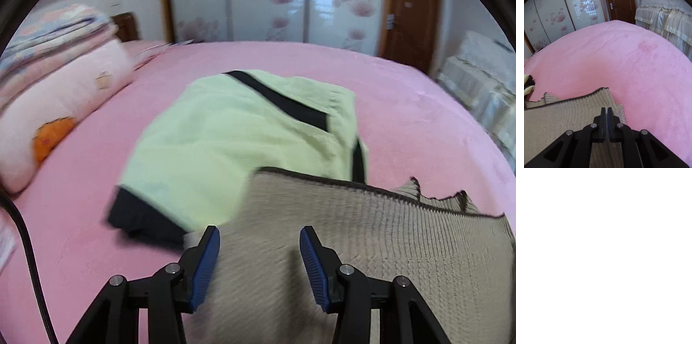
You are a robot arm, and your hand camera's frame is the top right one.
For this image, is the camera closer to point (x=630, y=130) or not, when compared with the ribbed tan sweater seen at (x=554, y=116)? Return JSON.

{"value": true}

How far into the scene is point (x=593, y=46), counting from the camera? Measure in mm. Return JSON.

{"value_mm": 334}

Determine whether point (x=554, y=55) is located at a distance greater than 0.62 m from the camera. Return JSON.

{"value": false}

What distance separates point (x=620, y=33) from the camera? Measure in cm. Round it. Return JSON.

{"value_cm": 40}

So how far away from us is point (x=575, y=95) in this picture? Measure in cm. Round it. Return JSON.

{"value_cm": 18}

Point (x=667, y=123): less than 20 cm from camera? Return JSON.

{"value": true}

